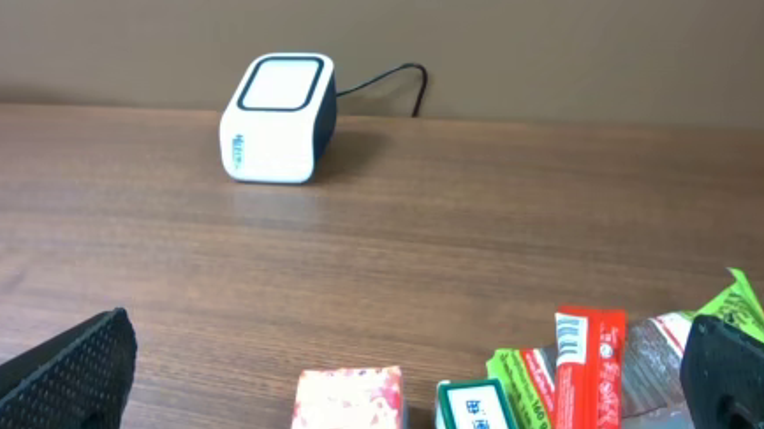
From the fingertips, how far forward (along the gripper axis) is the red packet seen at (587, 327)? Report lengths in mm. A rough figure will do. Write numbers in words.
One hundred thirty-nine millimetres.
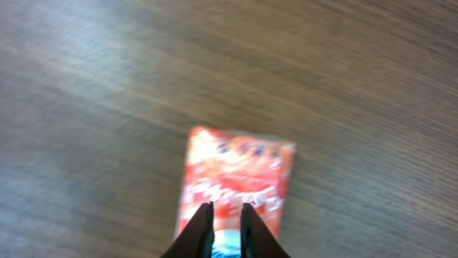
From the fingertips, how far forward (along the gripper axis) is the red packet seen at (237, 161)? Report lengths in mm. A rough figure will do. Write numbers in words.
Thirty millimetres.
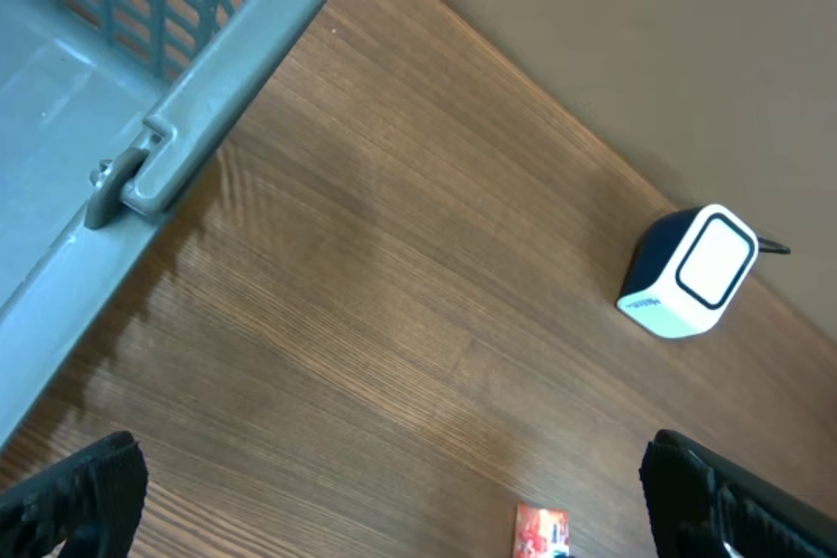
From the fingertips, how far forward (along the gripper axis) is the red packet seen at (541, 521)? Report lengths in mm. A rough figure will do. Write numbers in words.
Two hundred forty-seven millimetres.
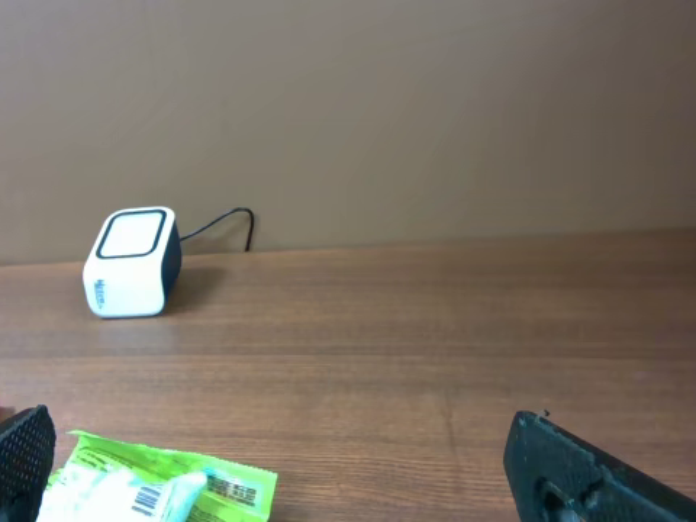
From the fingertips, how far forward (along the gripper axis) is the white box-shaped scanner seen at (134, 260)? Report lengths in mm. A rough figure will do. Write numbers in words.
Three hundred eighty-three millimetres.
